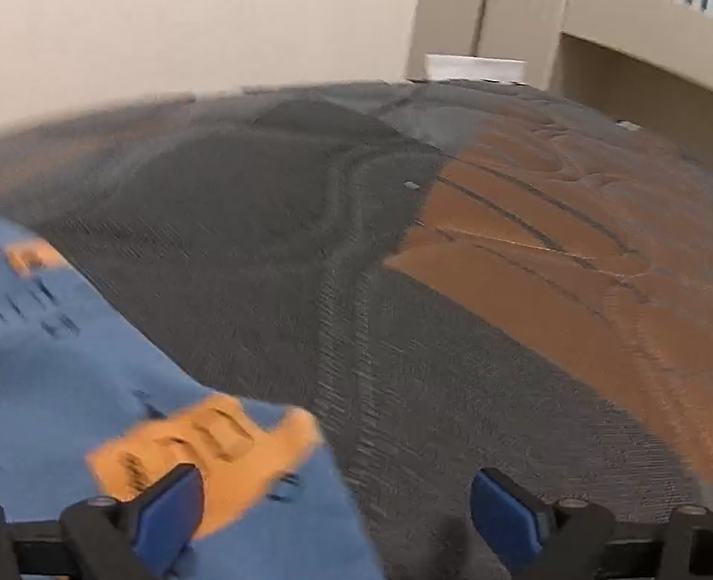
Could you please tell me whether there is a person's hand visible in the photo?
No, there isn't.
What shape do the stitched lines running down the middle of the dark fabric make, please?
They form a pair of roughly parallel, wavy lines.
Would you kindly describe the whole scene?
A wide surface covered in dark grey and brown quilted-looking fabric fills most of the view, with a blue cloth bearing orange patches and dark markings at the lower left. Two gripper fingers with blue pads reach in from the bottom edge. Behind the surface are a pale wall, a small white object and some beige furniture or panelling.
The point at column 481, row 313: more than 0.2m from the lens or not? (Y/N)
Y
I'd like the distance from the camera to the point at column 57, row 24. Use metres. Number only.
1.075
